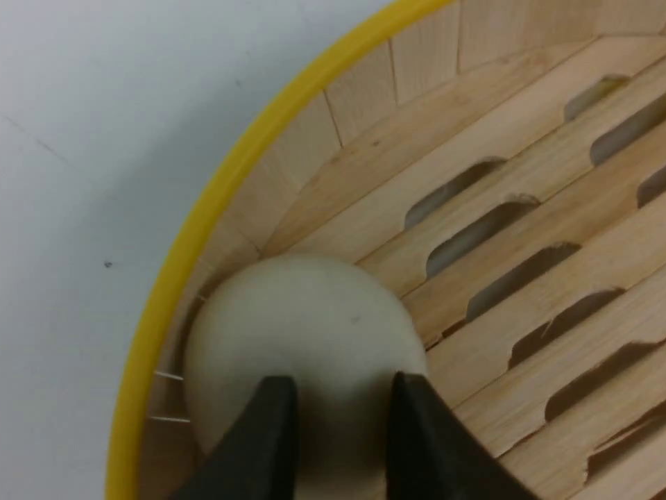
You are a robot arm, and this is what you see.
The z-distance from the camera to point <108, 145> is 24 cm.
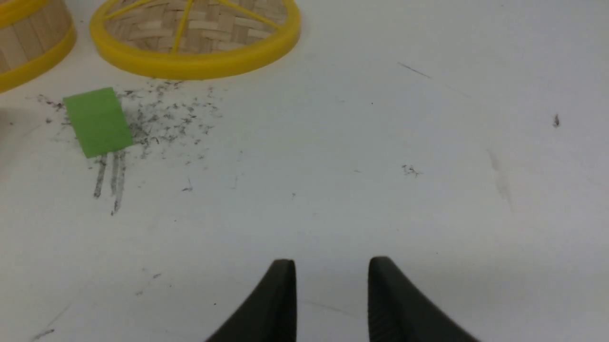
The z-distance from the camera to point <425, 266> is 27 cm.
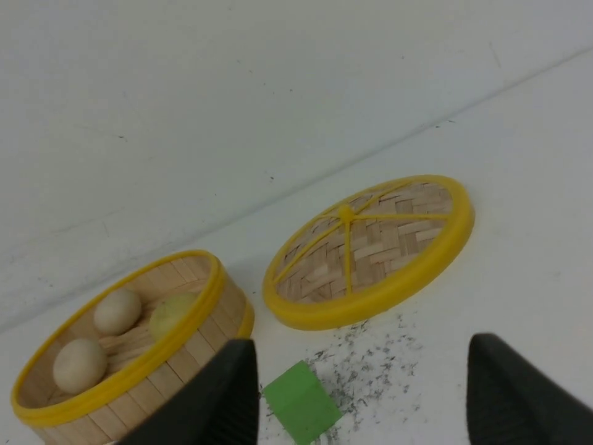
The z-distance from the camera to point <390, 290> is 45 cm.
